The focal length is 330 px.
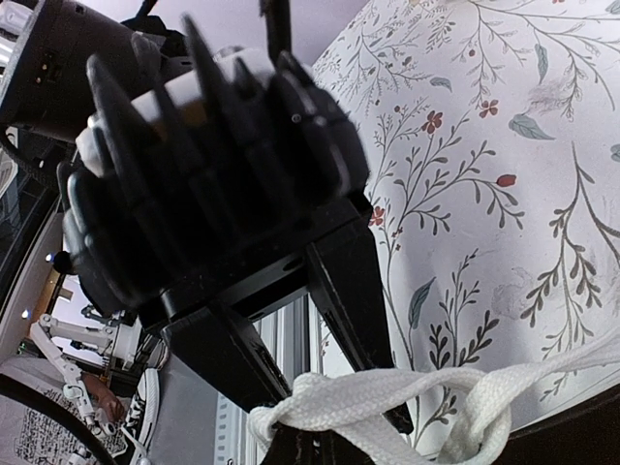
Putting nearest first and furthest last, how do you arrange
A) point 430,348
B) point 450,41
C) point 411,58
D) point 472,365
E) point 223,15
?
point 472,365 → point 430,348 → point 450,41 → point 411,58 → point 223,15

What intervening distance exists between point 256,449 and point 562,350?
0.232 m

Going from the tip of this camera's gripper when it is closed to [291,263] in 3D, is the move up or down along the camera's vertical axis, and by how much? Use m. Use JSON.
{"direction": "up", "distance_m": 0.041}

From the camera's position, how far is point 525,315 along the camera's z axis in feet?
0.372

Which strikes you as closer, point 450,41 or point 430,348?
point 430,348

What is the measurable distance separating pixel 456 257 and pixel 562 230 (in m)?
0.056

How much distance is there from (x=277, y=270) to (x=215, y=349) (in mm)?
33

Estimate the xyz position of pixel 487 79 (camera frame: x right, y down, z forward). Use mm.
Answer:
(113, -96, 176)

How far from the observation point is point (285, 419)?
0.227 feet

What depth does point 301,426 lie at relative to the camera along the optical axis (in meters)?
0.068

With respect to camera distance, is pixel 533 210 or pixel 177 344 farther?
pixel 533 210

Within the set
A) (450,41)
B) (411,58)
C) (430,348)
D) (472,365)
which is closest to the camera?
(472,365)

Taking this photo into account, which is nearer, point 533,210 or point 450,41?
point 533,210

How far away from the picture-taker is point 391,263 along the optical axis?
0.194 meters

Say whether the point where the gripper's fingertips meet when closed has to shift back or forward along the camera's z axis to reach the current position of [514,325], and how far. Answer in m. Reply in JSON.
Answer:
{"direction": "forward", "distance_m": 0.022}

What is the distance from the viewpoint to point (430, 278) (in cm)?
16.5

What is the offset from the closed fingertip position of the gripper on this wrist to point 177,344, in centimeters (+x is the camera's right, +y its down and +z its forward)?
(-4.4, -1.6, 0.1)

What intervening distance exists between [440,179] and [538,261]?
0.082 m

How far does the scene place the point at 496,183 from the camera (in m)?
0.149

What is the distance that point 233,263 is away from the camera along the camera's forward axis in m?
0.101

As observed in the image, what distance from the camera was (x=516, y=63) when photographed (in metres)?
0.158

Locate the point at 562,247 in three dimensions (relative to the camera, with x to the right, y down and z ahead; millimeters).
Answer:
(104, 7, 109)

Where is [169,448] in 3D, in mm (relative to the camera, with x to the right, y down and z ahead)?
(-212, 324, 387)

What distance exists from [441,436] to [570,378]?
6.2cm

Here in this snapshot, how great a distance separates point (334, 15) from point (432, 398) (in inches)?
22.99

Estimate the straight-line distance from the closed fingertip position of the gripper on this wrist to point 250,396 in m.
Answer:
0.021

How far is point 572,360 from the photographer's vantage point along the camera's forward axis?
84mm
